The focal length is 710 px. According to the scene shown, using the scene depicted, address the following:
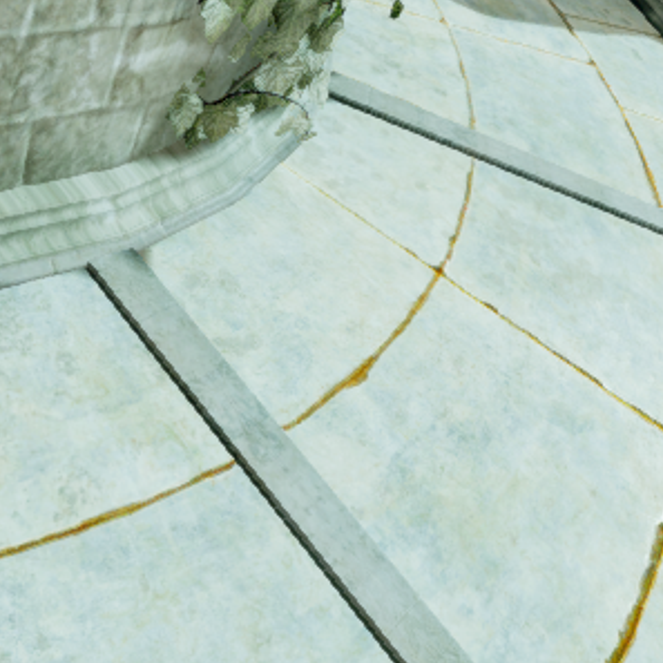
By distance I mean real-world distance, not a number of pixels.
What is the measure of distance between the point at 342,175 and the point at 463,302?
0.93 metres

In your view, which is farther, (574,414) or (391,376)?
(574,414)

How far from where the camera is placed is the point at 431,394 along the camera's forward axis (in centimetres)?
331

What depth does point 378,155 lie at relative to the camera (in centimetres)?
418

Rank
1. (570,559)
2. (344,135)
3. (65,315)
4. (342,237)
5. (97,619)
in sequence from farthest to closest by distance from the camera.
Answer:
(344,135)
(342,237)
(570,559)
(65,315)
(97,619)

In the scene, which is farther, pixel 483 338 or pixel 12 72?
pixel 483 338

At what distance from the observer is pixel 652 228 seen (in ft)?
16.5

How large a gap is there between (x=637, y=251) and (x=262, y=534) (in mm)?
3295

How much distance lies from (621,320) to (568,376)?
699 millimetres

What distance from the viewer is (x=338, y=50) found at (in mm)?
4664

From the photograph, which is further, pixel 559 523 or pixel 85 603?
pixel 559 523

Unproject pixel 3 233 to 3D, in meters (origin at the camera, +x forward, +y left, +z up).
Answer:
(2.55, 1.26, 0.38)

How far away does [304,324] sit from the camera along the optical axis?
3193 millimetres

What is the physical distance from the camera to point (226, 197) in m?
3.36

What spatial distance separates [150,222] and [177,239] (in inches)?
6.4

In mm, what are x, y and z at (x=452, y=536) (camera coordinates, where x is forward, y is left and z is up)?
(2929, -438, -794)

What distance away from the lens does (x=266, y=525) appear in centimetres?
257

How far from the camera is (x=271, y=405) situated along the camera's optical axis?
287 centimetres

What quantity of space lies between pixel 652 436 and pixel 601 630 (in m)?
1.16

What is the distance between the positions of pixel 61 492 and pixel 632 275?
362cm

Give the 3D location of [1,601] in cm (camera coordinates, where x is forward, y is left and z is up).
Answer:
(200, 99, -81)

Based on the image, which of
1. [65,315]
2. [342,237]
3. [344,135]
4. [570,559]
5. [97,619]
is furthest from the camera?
[344,135]

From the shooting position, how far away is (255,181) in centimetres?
353
